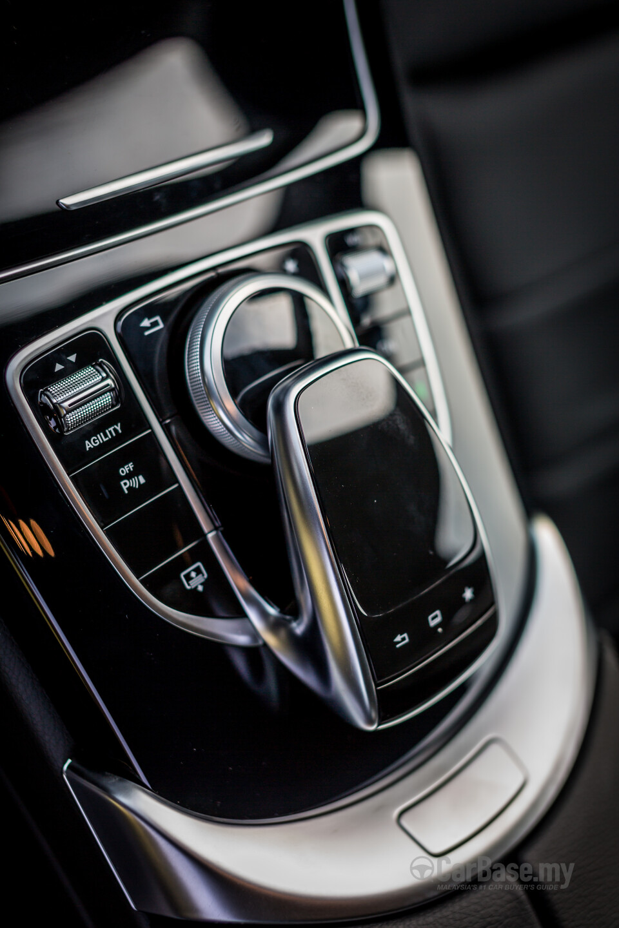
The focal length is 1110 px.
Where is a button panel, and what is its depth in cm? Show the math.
Position in the image: (133, 486)
Edge pixels: (55, 350), (208, 615)
Span in the image = sqrt((208 - 55)**2 + (615 - 350)**2) = 306 px
Real span ~ 8.6 cm
Depth = focal length * real span / span in the image = 1110 * 8.6 / 306 = 31.2 cm
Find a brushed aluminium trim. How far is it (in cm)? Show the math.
Position in the image: (365, 821)
Edge pixels: (135, 907), (592, 684)
Span in the image = sqrt((592 - 135)**2 + (907 - 684)**2) = 509 px
Real span ~ 15.1 cm
Depth = focal length * real span / span in the image = 1110 * 15.1 / 509 = 32.9 cm
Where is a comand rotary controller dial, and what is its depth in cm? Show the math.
Position in the image: (255, 351)
Edge pixels: (209, 429), (300, 280)
Span in the image = sqrt((300 - 209)**2 + (429 - 280)**2) = 175 px
Real span ~ 5.0 cm
Depth = focal length * real span / span in the image = 1110 * 5.0 / 175 = 31.7 cm
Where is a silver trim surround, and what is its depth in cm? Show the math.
Position in the image: (318, 568)
Edge pixels: (304, 367), (357, 727)
Span in the image = sqrt((357 - 304)**2 + (727 - 367)**2) = 364 px
Real span ~ 10.2 cm
Depth = focal length * real span / span in the image = 1110 * 10.2 / 364 = 31.1 cm
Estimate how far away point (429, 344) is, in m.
0.384
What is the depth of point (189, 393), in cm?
31.8
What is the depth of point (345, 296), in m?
0.363
